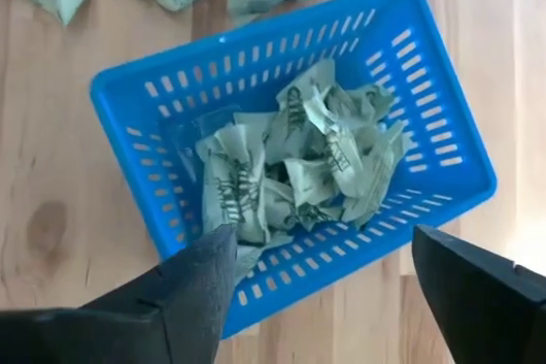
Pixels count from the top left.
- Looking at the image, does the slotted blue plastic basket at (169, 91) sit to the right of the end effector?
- No.
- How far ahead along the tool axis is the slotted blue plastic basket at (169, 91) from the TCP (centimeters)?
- Approx. 6.3 cm.
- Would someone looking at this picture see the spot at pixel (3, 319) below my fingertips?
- Yes.
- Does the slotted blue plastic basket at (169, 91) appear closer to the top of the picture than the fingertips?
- Yes.
